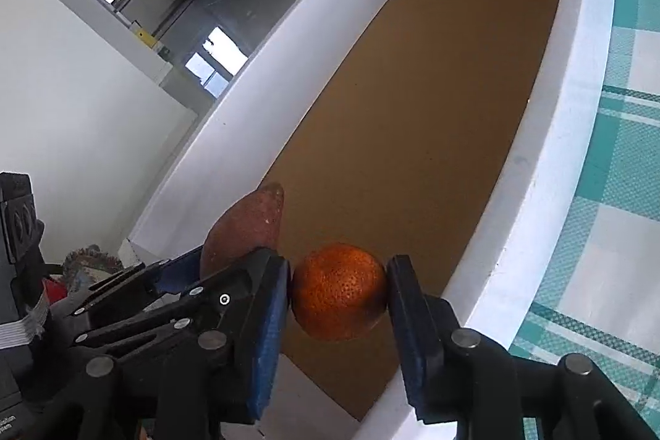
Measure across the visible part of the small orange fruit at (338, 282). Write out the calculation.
Physical size ≈ 3.1 cm
Opposite edges: (338, 243), (338, 340)
Size in the image = 340 − 243 = 97 px
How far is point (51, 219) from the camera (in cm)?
152.0
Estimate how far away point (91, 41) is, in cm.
151.1
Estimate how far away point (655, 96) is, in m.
0.20
